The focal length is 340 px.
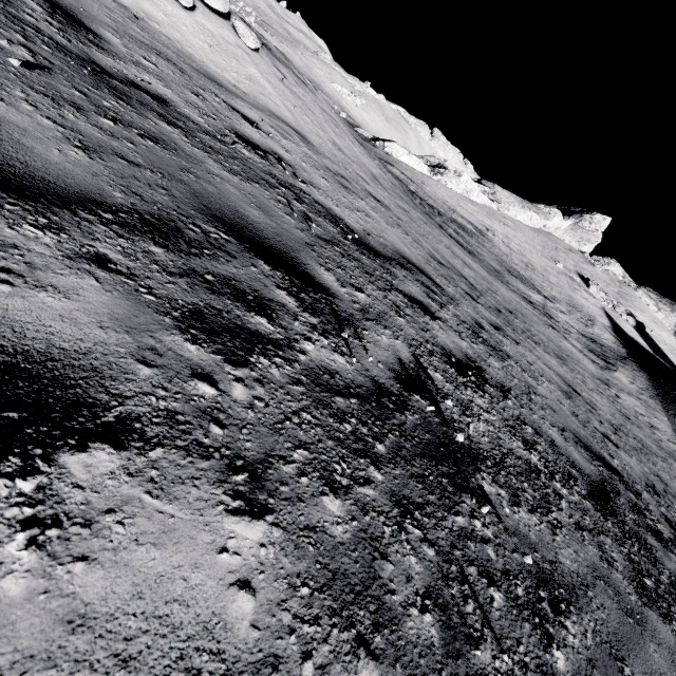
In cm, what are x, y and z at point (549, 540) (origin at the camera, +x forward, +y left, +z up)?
(223, -140, -133)

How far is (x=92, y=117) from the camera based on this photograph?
94.3 inches

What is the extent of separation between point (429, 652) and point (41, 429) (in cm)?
134

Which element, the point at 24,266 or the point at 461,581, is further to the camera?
the point at 461,581

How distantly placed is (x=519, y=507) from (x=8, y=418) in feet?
8.85

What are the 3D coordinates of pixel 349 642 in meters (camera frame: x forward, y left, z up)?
(0.95, -0.03, -0.86)

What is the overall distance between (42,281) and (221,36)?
9.20m

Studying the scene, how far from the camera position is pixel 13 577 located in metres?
0.69

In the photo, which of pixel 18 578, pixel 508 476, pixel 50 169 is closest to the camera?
pixel 18 578

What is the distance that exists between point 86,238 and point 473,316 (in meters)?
6.18

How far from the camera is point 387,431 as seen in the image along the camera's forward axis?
1.93 meters

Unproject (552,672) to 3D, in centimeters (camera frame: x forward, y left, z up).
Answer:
(137, -87, -135)

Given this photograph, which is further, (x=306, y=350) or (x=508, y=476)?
(x=508, y=476)

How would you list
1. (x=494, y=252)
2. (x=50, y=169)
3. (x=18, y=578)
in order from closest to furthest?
(x=18, y=578) → (x=50, y=169) → (x=494, y=252)

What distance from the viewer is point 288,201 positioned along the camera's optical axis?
158 inches

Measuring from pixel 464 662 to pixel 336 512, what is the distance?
2.06 feet

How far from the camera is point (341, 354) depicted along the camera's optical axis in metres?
2.24

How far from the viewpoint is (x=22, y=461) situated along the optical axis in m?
0.83

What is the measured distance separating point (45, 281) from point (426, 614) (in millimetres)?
1793

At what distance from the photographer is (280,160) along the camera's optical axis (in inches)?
201

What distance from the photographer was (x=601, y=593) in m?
2.14

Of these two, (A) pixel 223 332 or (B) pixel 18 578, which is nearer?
(B) pixel 18 578

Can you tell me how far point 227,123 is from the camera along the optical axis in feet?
15.4
